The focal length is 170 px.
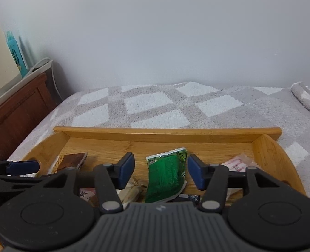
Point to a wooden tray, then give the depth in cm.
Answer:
[163, 132], 23.0 cm

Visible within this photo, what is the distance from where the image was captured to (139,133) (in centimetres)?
23.9

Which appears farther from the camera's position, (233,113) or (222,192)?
(233,113)

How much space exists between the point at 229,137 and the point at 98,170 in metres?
0.170

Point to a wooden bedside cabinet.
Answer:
(14, 108)

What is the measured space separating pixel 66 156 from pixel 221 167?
0.224m

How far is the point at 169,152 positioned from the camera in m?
0.201

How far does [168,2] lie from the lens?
31.8cm

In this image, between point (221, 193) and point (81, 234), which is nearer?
point (81, 234)

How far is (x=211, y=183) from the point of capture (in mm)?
75

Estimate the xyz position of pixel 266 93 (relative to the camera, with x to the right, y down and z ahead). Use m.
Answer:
(0.252, -0.070, 0.322)

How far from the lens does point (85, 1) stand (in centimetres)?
35.6

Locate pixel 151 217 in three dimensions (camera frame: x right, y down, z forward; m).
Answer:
(-0.002, 0.032, 0.053)

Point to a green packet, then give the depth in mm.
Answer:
[166,175], 171 mm

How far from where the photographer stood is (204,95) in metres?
0.357

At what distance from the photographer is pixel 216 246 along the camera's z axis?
38mm

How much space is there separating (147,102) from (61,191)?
12.28 inches

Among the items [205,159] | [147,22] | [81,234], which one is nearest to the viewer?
[81,234]

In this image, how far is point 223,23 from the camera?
31.4cm

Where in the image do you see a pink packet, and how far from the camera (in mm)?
(237, 164), 162 mm

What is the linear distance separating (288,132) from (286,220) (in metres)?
0.239
